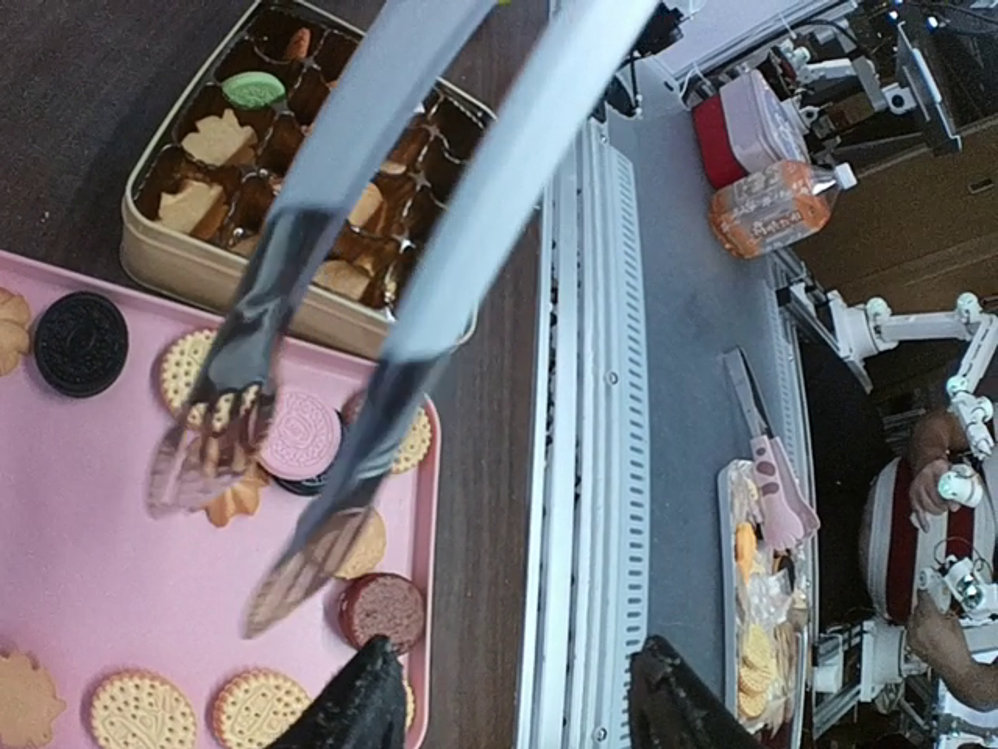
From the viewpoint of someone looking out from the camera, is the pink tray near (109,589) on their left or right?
left
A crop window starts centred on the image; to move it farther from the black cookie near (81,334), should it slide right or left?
right
